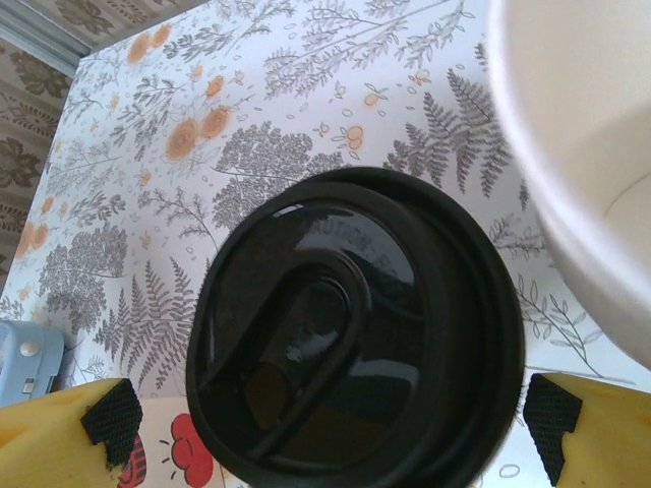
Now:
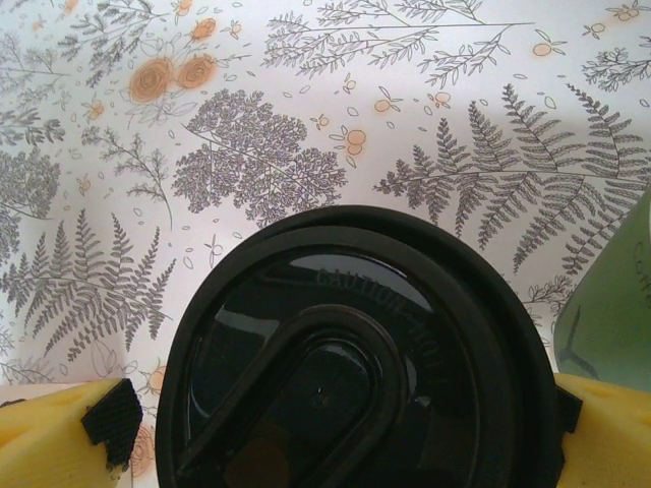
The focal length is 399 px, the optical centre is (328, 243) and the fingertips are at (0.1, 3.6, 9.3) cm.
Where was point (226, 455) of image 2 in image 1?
[241, 380]
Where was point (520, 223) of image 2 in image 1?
[516, 162]
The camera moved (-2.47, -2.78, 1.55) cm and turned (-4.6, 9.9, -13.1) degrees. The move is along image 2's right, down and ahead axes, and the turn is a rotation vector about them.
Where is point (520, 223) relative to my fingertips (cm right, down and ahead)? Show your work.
In image 1: (516, 162)
Lens distortion: small
Without the rotation = (516, 162) rotated by (4.6, -9.9, 13.1) degrees = (456, 170)
Shift in x = 456 − 520 = -64 px
Pixels from centre = 456 − 328 = 128 px
Depth = (focal length × move right − pixels from centre × move ahead) / shift = (399 × (-2.47) − 128 × 1.55) / (-64) = (-985.53 − 198.4) / (-64) = -1183.93 / (-64) = 18.5 cm
Right of the camera = (x − centre x) × depth / focal length = (520 − 328) × 18.5 / 399 = 8.9 cm
Down from the camera = (y − centre y) × depth / focal length = (223 − 243) × 18.5 / 399 = -0.9 cm
From the fingertips = (right, down, depth) − fingertips = (8.9, -0.9, 18.5) − (0.1, 3.6, 9.3) = (8.8, -4.5, 9.2) cm
Is that point where the fingertips would close? no
